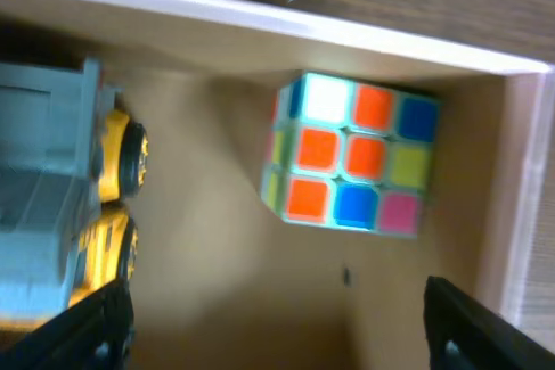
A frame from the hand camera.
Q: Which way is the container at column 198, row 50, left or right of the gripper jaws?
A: left
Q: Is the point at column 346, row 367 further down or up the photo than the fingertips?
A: down
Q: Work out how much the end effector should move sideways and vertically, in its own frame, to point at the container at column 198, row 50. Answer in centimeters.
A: left: 2.4 centimetres, up: 5.4 centimetres
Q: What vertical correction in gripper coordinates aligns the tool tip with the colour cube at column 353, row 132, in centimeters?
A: up: 2.3 centimetres
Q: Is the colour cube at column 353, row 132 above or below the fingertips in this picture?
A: above
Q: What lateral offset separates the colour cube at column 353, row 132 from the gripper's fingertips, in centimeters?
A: right: 3.2 centimetres
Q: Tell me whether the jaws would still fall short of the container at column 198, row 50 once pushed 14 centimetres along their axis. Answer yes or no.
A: no
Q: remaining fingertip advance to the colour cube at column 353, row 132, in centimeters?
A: 6.1 centimetres
